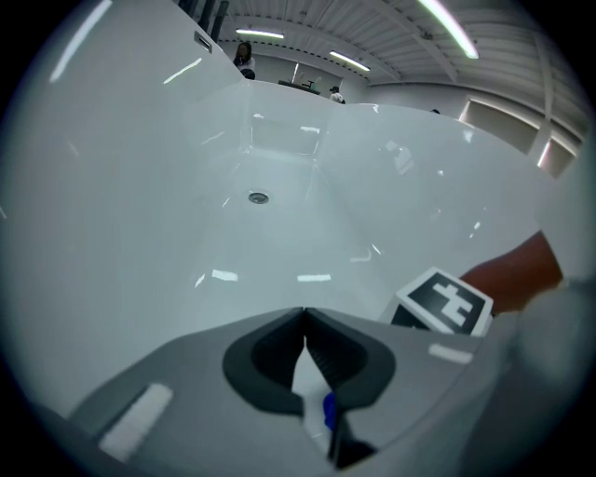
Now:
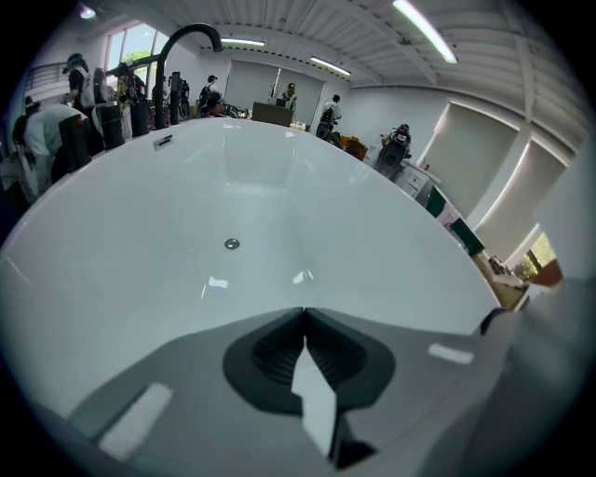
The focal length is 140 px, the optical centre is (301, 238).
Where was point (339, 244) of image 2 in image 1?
[415, 199]
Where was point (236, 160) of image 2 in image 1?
[262, 123]
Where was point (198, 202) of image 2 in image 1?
[216, 158]
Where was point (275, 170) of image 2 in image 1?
[306, 137]
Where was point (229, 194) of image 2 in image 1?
[253, 156]
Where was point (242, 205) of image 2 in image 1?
[269, 166]
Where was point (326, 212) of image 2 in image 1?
[387, 167]
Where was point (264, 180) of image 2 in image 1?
[292, 147]
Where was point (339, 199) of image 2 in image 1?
[405, 150]
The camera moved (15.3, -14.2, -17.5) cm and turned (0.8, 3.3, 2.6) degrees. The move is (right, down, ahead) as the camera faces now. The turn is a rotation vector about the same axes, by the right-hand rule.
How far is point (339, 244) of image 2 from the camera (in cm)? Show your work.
Match in image 1: (415, 199)
Lens distortion: too large to triangulate
Estimated depth ≈ 52.3 cm
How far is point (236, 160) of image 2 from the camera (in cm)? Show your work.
Match in image 1: (262, 123)
Lens distortion: too large to triangulate
Estimated depth ≈ 89.5 cm
